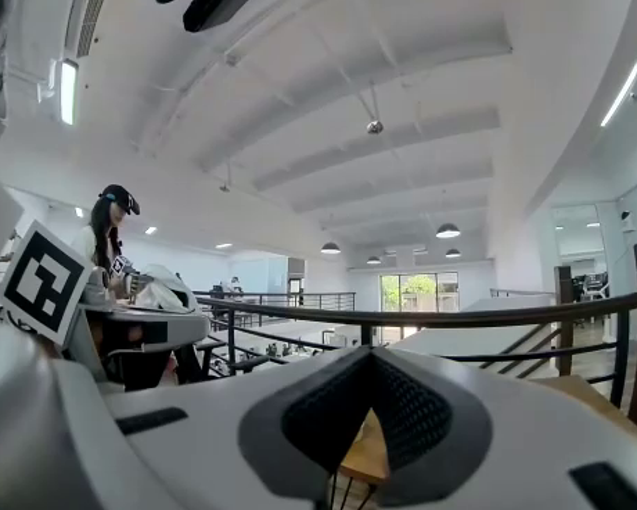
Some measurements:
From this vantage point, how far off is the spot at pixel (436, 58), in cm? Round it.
Maybe 170 centimetres.

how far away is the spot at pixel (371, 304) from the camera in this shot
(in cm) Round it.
I'd estimate 681 centimetres.

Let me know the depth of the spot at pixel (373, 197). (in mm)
I'd estimate 5516 millimetres.

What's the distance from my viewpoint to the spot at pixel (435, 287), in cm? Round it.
Roughly 575 centimetres.

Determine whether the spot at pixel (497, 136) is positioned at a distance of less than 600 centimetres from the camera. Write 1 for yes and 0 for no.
1

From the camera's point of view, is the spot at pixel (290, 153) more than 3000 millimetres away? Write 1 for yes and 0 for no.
1

